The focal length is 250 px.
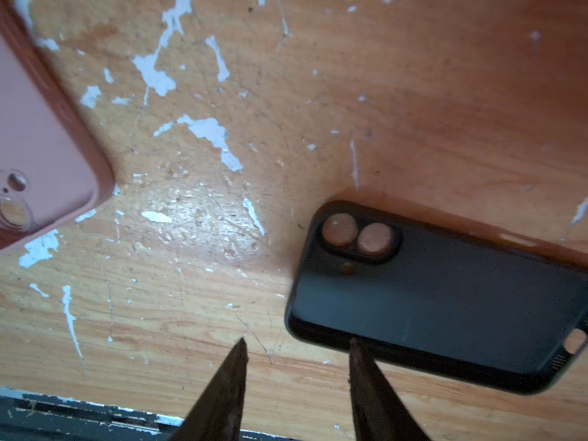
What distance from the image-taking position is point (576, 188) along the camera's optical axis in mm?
105

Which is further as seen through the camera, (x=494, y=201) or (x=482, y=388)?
(x=482, y=388)

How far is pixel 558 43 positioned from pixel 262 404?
0.222 m

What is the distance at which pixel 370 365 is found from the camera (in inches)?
3.11

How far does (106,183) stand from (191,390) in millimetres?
129

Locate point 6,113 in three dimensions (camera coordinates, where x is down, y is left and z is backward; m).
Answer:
(-0.042, 0.120, -0.104)

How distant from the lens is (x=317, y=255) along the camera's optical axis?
0.119 metres

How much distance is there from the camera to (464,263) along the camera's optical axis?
114 millimetres

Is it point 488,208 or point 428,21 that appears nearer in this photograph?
point 428,21

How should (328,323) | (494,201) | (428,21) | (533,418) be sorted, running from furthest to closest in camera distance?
(533,418) > (328,323) > (494,201) > (428,21)

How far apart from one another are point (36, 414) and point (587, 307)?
347mm

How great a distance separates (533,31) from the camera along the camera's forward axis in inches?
3.40

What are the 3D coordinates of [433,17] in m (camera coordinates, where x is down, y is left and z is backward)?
(-0.069, -0.051, -0.087)

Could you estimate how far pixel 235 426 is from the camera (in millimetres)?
83

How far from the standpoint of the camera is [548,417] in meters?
0.154

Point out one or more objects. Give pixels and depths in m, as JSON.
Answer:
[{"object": "black case", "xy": [450, 305], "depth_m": 0.124}]

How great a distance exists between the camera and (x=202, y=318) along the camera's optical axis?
14.1 centimetres

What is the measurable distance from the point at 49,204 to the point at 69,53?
65 millimetres
